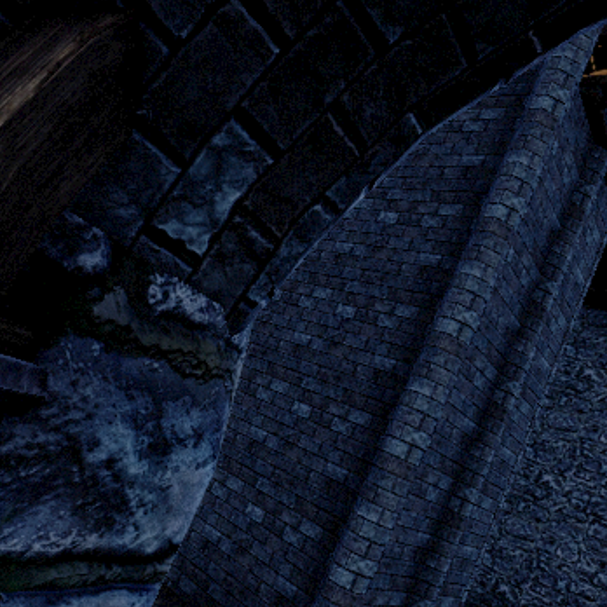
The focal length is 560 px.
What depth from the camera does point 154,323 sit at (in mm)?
1394

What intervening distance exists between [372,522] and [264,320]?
12.6 feet

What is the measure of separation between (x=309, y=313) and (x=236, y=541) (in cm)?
334

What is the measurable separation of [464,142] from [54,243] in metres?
7.51

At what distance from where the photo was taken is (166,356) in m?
1.43

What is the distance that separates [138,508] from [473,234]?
235 inches

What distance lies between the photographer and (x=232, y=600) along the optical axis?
22.2ft

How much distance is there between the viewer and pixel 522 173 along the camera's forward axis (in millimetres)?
6699

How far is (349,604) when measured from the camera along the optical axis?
18.4 feet

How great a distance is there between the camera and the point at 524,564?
14.8 meters

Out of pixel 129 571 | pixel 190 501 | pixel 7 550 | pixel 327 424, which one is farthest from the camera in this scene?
pixel 327 424

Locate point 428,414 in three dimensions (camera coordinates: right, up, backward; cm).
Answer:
(140, -125, -606)

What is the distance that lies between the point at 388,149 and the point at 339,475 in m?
5.72

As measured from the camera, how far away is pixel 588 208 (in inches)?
306

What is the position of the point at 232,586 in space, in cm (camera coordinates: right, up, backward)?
(-90, -367, -686)

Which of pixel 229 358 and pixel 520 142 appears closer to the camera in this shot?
pixel 229 358

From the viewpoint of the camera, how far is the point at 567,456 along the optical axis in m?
15.5

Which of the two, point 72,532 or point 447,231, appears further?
point 447,231

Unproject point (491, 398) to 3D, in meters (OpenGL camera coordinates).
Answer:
(2.45, -1.26, -7.06)

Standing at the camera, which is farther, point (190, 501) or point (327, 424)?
point (327, 424)

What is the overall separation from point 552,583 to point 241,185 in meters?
16.6

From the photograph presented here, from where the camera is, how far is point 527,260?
278 inches

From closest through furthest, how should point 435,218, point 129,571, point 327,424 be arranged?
point 129,571
point 327,424
point 435,218
